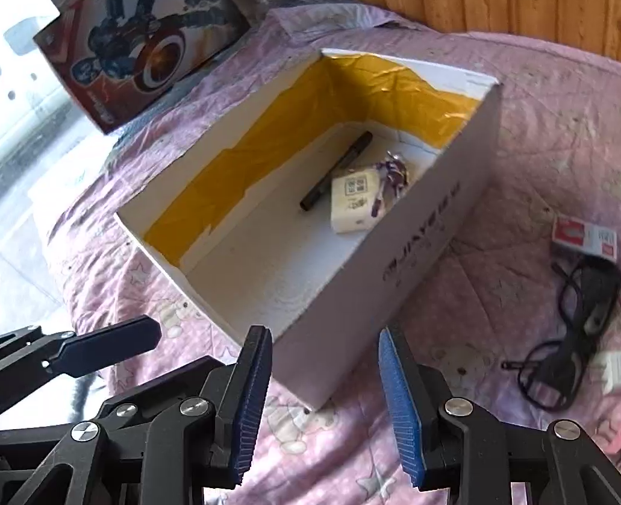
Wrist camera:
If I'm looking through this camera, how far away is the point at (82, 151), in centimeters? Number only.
71.2
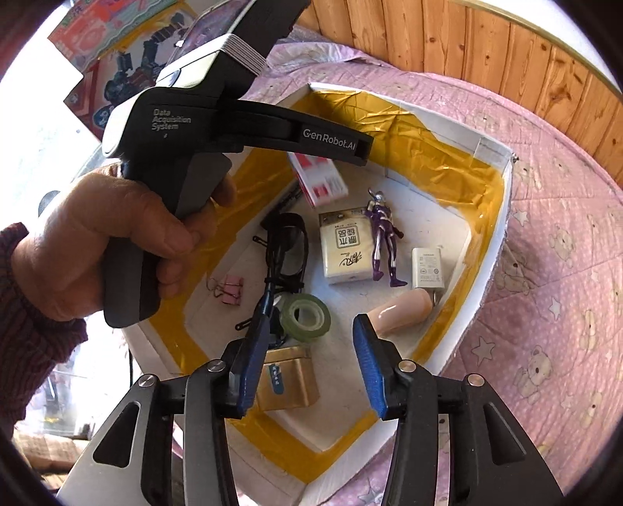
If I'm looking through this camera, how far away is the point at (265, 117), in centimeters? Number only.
8.7
